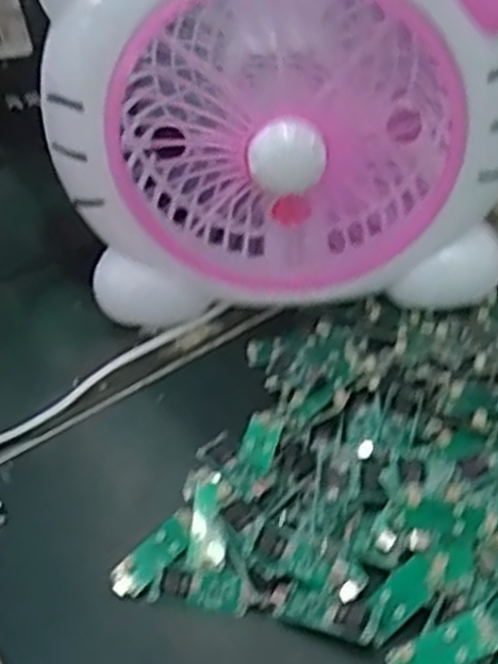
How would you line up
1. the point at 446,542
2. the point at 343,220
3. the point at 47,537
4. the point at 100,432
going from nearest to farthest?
the point at 446,542 → the point at 47,537 → the point at 100,432 → the point at 343,220

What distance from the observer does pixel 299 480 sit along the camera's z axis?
1.429ft

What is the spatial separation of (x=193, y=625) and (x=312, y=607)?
0.192 feet

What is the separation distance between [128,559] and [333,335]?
17.5cm

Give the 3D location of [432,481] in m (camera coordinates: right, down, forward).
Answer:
(0.090, 0.074, 0.418)

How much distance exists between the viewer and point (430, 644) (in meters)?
0.383

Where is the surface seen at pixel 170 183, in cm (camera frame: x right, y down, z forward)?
(-4.8, -9.1, 52.1)

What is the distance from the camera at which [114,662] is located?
410 millimetres

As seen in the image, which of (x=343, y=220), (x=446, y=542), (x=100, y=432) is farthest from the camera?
(x=343, y=220)

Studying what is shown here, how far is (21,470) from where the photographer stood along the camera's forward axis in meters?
0.486

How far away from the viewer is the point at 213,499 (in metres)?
0.450

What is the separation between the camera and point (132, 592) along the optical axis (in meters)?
0.424

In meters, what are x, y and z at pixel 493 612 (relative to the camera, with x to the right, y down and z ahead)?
(0.112, 0.128, 0.388)

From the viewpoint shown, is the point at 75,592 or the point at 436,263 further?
the point at 436,263

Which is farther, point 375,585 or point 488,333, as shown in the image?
point 488,333

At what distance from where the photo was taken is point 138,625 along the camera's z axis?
41.7cm

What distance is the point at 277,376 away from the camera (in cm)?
49.2

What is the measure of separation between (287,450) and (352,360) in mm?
60

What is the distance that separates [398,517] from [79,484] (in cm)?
17.9

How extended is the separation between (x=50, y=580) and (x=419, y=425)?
0.674 feet

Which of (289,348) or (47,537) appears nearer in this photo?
(47,537)

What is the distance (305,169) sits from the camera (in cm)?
43.0

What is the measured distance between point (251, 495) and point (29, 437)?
143 mm
